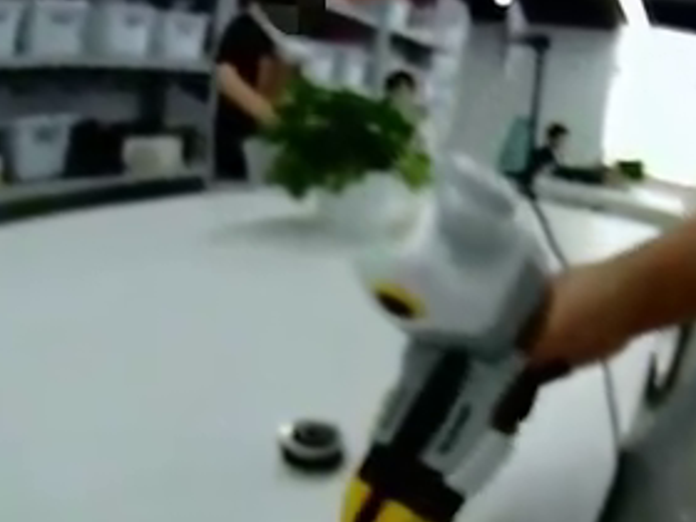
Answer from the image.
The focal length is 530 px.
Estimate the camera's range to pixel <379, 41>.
The depth is 3.64 m.
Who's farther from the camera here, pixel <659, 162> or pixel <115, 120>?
It's pixel <659, 162>.
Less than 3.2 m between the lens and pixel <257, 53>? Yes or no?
Yes.
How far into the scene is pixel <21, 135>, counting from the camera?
About 2.00 m from the camera.
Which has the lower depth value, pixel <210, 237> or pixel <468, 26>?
Pixel <210, 237> is closer.
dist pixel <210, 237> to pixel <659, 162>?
About 4.88 m apart.
